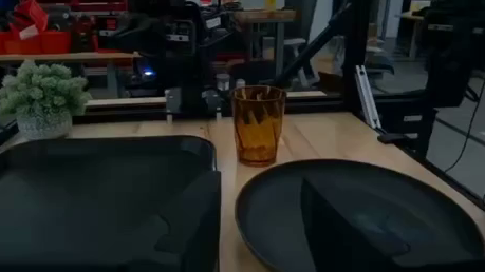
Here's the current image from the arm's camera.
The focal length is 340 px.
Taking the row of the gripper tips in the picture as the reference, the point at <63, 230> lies below it.
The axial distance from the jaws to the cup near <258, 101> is 0.39 meters.
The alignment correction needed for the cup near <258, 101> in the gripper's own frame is 0.02 meters to the right and 0.07 meters down.
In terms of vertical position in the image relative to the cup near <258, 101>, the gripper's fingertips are further down.
